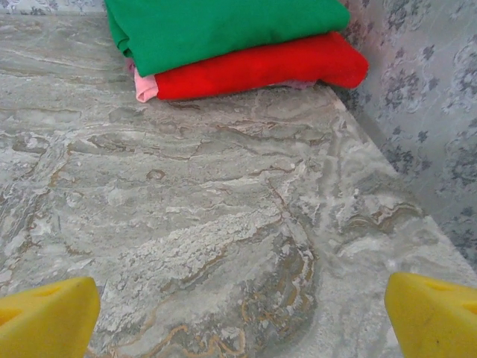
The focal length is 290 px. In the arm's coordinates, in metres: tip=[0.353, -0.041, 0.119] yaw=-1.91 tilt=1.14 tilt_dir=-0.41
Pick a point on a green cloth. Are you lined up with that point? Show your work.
Green cloth: at (171, 33)
Where the gripper would land if lowered straight down: (214, 348)
Offset right in the picture ≈ -0.055 m
Offset up in the picture ≈ 0.235 m
Picture right, in the arm's axes = (cos(yaw), sin(yaw)) = (cos(-1.91), sin(-1.91)) = (-0.333, -0.943)
Picture up, in the arm's axes = (-sin(yaw), cos(yaw)) = (0.943, -0.333)
Move = offset right × picture right + offset up × picture up = -0.055 × (-0.333, -0.943) + 0.235 × (0.943, -0.333) = (0.240, -0.026) m
Goal = tip + move = (0.353, -0.041) + (0.240, -0.026) = (0.593, -0.067) m
Distance to move = √(0.240² + (-0.026)²) = 0.241 m
Lined up (within 0.02 m)? 0.241 ≥ 0.02, so no
